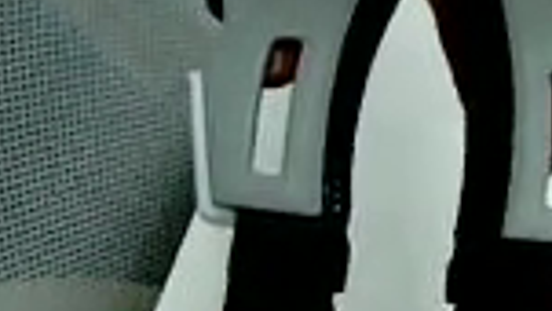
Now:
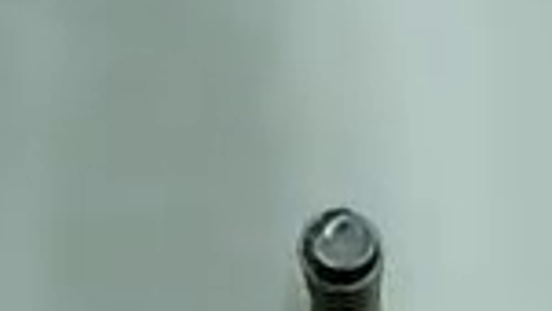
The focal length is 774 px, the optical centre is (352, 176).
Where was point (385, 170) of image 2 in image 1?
out of view
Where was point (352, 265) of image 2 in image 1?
out of view
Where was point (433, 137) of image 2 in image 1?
out of view
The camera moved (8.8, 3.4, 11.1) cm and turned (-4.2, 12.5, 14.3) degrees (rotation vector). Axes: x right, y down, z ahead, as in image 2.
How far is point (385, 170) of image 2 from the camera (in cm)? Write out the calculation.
Same point in image 1: out of view, so can't triangulate
Depth: about 20.5 cm
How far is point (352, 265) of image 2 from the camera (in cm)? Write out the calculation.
Same point in image 1: out of view, so can't triangulate
Depth: about 13.6 cm
